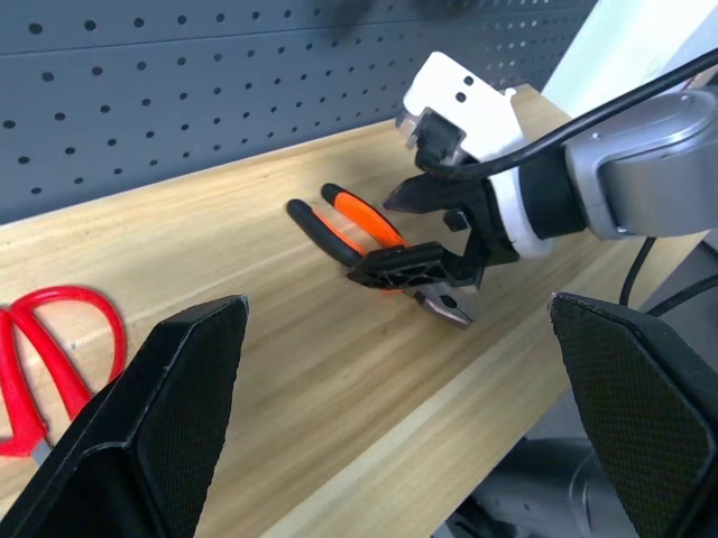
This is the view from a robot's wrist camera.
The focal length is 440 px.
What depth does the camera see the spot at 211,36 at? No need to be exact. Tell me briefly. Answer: Close to 291 mm.
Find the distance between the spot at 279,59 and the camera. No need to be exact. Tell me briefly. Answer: Approximately 341 mm.
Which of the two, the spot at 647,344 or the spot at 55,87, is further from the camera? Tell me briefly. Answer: The spot at 55,87.
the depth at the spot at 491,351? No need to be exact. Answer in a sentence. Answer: That's 320 mm.
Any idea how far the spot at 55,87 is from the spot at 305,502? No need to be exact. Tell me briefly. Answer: Roughly 275 mm in a straight line.
